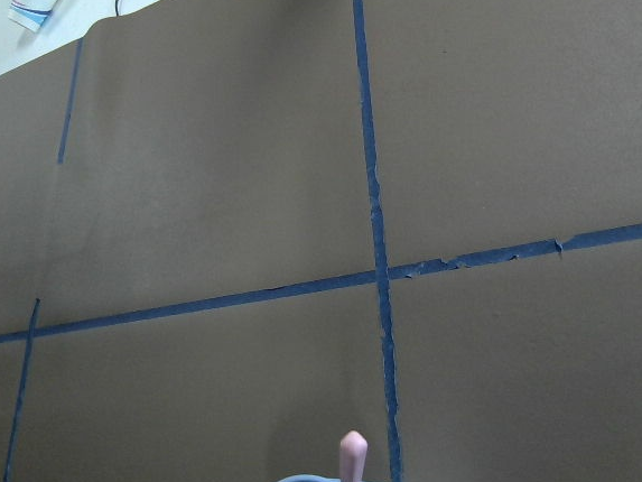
Taking depth into account, what's the distance between point x=202, y=183 and point x=233, y=132? Tell me briefly.

Close to 60 millimeters.

Which has the lower depth value, point x=557, y=472 or point x=291, y=286? Tell me briefly.

Point x=557, y=472 is closer.

How far back from the lens is point x=202, y=183? Tell me briefly.

Somewhere near 521 millimeters.

How far back from the lens is point x=233, y=132? Tell me briefly.

523 millimeters.

If I'm looking through this camera, how far away is point x=206, y=76? Tell me briefly.

Around 567 millimeters.

hey which is further back, point x=560, y=73 or point x=20, y=103
Tell me briefly.

Point x=20, y=103 is deeper.

